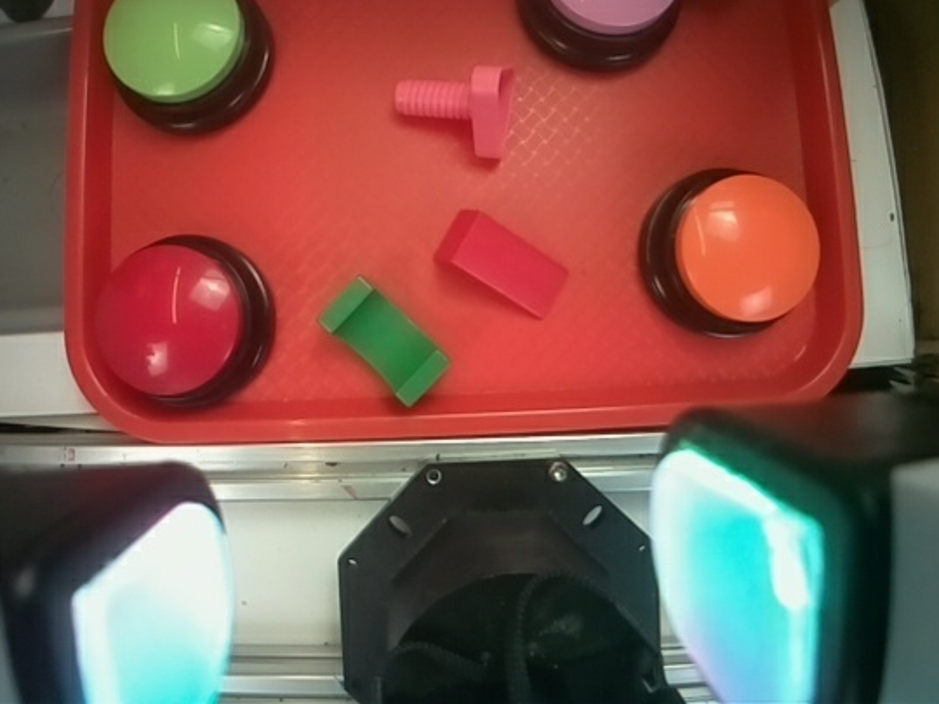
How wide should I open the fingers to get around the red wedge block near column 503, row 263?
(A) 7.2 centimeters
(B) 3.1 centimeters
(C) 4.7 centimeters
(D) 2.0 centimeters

B

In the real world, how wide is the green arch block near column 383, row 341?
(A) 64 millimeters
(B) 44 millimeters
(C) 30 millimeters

C

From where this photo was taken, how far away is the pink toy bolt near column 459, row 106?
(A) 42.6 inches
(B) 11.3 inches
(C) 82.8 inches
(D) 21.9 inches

B

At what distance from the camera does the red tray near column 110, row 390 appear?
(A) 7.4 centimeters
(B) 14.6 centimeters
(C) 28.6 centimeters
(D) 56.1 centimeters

C

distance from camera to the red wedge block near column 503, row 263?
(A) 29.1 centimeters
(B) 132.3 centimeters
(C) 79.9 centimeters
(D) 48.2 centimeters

A

